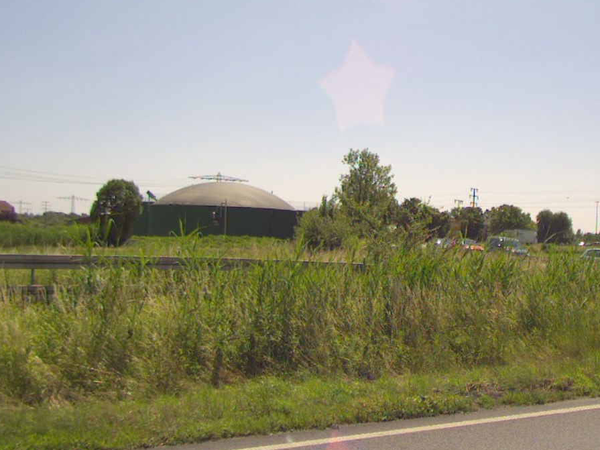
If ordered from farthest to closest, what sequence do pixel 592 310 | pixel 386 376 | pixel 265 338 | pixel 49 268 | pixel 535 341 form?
pixel 49 268 > pixel 592 310 > pixel 535 341 > pixel 265 338 > pixel 386 376

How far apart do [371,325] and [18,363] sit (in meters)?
4.61

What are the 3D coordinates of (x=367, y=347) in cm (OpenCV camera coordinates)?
(92, 158, 877)

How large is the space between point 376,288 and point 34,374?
16.8 feet

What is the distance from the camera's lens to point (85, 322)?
840cm

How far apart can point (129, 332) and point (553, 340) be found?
6.53m

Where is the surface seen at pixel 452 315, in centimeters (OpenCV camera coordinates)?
(249, 141, 1047)

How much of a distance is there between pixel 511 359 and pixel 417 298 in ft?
5.63

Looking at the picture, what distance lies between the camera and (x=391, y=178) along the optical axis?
72.8 meters

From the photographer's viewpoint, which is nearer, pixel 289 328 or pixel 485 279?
pixel 289 328

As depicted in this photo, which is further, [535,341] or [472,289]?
[472,289]

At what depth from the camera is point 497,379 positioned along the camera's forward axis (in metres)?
7.65

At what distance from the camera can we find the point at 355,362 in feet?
27.9

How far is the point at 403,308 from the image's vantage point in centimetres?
988

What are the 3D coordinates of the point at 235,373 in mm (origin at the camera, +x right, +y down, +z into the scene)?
(-765, 1732, 8087)

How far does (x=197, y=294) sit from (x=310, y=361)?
1.70 metres

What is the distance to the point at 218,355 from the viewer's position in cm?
809

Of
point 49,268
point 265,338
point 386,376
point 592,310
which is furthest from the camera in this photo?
point 49,268

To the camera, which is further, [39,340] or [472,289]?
[472,289]

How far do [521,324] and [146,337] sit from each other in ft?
20.4

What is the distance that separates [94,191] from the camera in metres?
79.1

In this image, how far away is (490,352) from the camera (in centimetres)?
946

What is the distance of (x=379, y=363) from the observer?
28.9 ft
